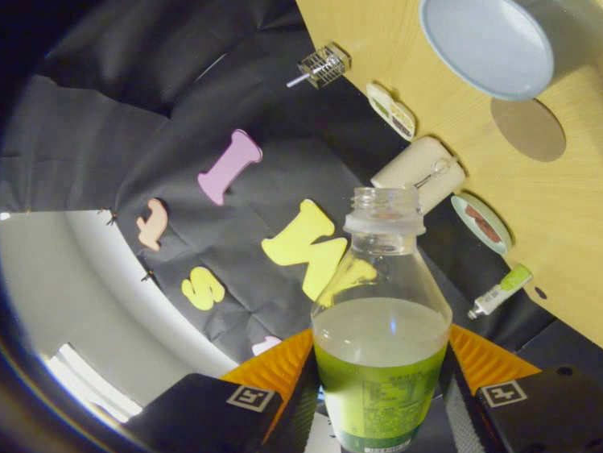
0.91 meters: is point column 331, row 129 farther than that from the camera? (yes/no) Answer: No.
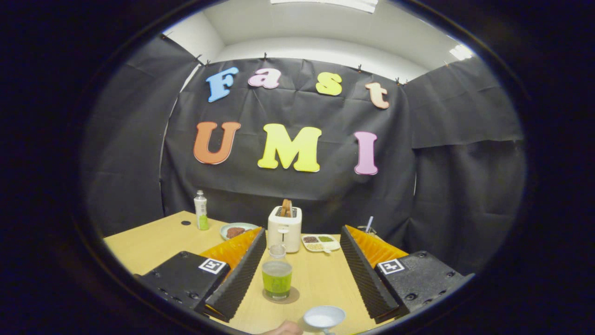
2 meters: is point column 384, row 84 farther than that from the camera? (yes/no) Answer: No.
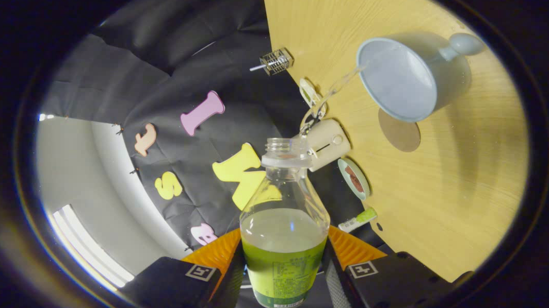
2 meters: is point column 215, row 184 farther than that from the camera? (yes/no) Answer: No.
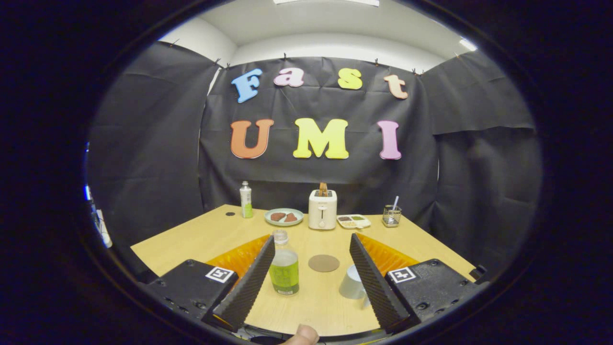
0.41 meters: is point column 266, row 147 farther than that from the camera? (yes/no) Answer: Yes.
